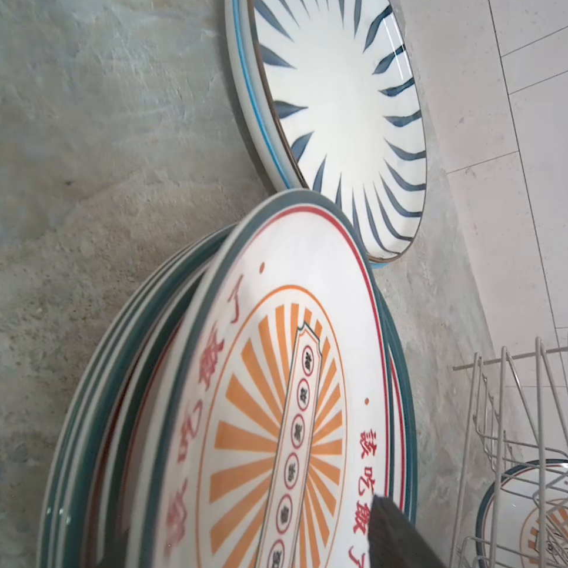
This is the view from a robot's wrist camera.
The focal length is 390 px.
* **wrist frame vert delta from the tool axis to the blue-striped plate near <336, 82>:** 87 millimeters up
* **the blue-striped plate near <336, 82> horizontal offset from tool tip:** 44 millimeters to the right
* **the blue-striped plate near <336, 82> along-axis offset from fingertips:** 213 millimeters
